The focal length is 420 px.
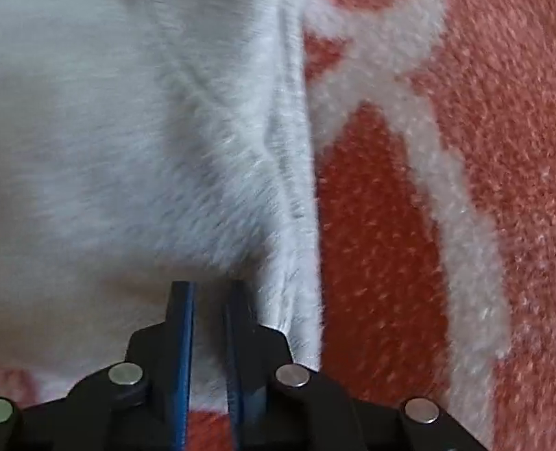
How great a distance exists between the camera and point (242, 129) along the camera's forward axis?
0.124 m

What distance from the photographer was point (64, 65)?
16.1 centimetres

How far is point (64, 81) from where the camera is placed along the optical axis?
0.156m

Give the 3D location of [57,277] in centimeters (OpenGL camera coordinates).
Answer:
(-7.9, -2.0, -13.7)

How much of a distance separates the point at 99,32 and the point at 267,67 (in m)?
0.090

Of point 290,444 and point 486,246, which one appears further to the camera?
point 486,246

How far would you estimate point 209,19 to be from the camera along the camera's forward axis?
147mm

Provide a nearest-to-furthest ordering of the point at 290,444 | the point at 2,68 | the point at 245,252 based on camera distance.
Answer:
the point at 290,444, the point at 245,252, the point at 2,68

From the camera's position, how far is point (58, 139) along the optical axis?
0.146 m

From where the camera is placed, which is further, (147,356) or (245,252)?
(245,252)

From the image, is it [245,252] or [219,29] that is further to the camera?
[219,29]

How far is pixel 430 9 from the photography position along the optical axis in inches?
6.35

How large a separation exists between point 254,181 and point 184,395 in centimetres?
6.2

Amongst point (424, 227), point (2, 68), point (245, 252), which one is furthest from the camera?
point (2, 68)

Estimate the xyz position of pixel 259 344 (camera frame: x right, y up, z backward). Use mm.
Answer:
(-4, -27, -93)

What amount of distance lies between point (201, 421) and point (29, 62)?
0.183 m

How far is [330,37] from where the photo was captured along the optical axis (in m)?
0.187

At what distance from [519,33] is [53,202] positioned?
198mm

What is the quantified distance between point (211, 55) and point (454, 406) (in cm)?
14.2

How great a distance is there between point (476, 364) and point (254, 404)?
7.5cm

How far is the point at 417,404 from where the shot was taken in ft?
0.244

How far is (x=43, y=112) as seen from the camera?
15.2 cm

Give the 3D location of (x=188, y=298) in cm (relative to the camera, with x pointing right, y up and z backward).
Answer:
(-2.3, -1.9, -10.6)
